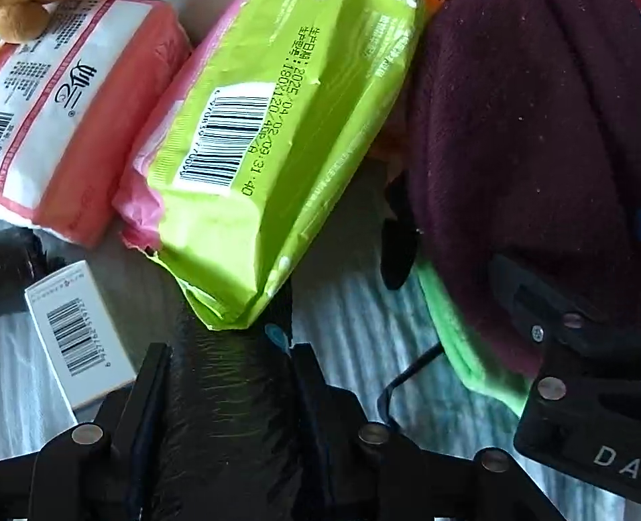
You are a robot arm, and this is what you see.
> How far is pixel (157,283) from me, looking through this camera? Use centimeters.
17.3 centimeters.
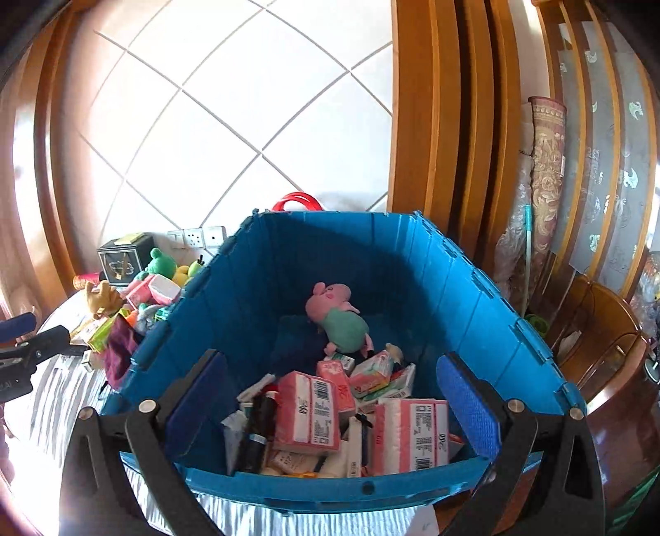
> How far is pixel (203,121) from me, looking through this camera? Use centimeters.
68.1 centimeters.
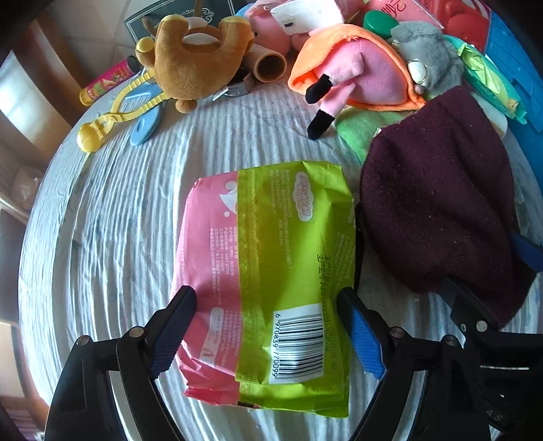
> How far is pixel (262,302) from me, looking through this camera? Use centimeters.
9.7 centimeters.
